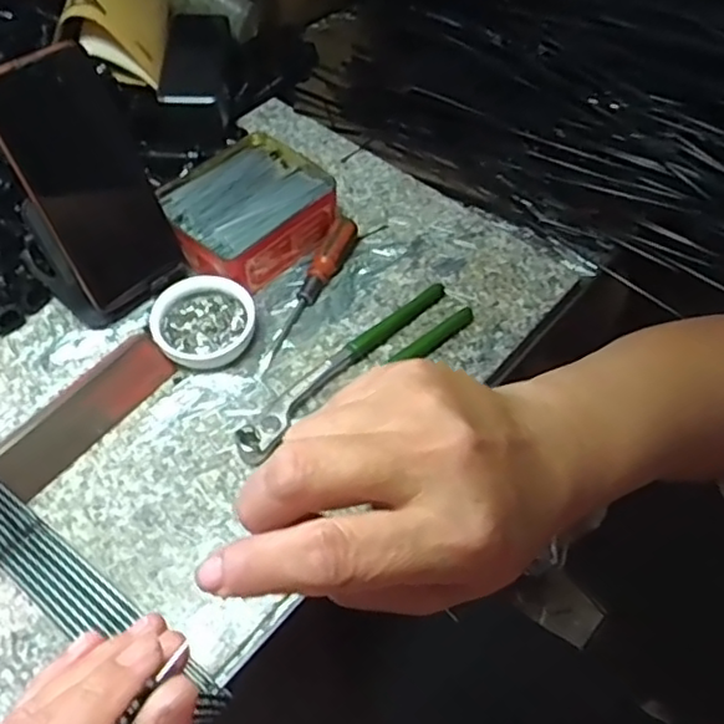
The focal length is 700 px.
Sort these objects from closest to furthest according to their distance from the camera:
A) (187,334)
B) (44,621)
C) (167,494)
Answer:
(44,621) → (167,494) → (187,334)

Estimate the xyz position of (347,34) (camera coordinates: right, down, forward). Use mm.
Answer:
(-16, -371, 791)

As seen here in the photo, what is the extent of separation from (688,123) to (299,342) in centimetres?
37.8

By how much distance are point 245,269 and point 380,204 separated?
0.153 metres

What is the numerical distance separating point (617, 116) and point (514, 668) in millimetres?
470

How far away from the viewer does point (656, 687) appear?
3.436ft

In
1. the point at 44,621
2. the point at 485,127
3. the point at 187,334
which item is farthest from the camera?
the point at 485,127

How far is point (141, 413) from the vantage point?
0.487 metres

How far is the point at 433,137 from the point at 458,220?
127 mm

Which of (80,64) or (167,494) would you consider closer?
(167,494)

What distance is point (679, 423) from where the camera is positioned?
0.930 feet

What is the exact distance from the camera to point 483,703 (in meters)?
0.516

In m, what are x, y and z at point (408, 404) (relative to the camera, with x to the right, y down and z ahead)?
(0.014, 0.013, 0.211)

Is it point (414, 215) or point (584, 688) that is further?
point (414, 215)

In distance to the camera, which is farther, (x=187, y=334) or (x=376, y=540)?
(x=187, y=334)

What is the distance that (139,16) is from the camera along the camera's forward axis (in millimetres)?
643

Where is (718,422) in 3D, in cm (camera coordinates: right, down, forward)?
(15.3, 2.6, 30.0)

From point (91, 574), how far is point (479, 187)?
0.464 metres

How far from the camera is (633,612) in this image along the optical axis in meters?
1.044

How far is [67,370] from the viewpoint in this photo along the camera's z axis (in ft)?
1.662

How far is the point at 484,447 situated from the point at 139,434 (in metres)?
0.331

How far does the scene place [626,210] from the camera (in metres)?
0.590

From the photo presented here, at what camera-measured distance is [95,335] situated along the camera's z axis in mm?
524
